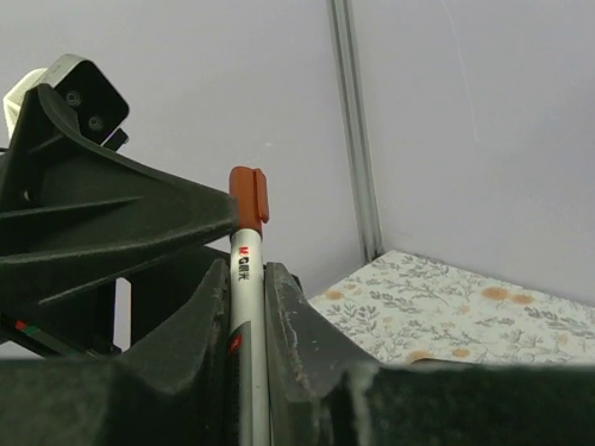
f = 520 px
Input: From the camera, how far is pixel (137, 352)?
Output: 0.082 m
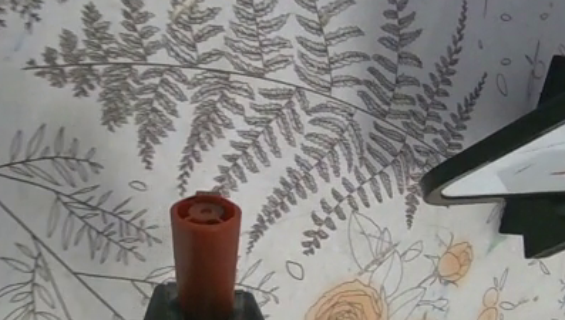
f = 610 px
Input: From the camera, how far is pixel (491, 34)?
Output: 0.227 m
